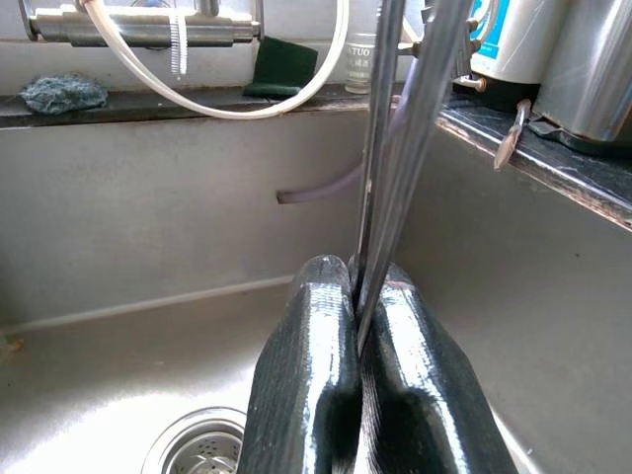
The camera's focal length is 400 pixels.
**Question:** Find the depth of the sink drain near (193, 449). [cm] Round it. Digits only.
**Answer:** 36

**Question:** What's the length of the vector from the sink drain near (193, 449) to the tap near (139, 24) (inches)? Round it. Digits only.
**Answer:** 15

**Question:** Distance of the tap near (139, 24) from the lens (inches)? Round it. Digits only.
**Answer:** 13

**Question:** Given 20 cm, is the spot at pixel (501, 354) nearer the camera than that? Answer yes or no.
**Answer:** No.

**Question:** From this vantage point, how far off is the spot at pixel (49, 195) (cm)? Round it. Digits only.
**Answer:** 37

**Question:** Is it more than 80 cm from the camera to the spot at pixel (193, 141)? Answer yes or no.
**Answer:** No.

